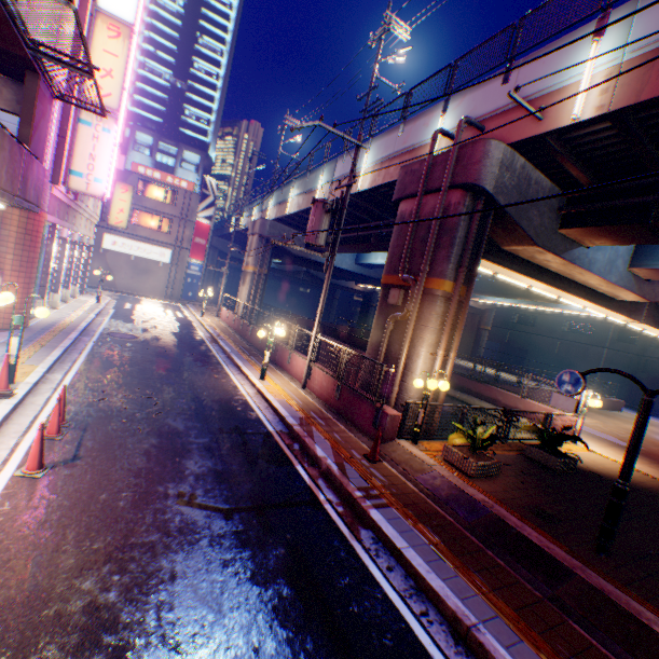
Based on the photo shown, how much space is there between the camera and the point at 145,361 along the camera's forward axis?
13289mm

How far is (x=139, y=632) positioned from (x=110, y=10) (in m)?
19.7

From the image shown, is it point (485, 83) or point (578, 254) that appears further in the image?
point (578, 254)

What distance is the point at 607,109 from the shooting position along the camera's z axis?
8.00 m

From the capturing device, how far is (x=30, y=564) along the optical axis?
411cm

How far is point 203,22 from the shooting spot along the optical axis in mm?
58159

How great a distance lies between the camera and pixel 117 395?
9572 millimetres

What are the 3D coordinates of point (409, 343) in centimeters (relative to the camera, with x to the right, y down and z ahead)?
(264, 47, 1143)

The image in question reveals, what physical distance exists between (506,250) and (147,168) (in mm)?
35543

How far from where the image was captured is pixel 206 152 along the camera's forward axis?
6180cm

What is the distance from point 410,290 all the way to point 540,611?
27.1 feet

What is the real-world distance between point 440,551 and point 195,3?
80910mm

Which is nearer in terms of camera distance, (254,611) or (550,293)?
(254,611)

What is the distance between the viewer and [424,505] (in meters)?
7.12

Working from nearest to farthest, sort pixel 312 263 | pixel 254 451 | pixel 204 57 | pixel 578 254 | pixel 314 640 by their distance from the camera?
pixel 314 640 < pixel 254 451 < pixel 578 254 < pixel 312 263 < pixel 204 57

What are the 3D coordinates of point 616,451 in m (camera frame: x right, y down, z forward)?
(12.30, 5.23, 14.81)

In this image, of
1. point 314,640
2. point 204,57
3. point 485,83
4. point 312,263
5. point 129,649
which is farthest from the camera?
point 204,57

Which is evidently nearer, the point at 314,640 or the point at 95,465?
the point at 314,640

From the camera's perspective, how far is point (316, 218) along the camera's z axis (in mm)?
12531

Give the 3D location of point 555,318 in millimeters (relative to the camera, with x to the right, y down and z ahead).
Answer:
(31222, -1467, 47653)

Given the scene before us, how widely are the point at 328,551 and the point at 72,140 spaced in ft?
59.9

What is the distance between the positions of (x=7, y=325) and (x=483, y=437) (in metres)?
16.5

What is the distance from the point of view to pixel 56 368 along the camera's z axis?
1047cm
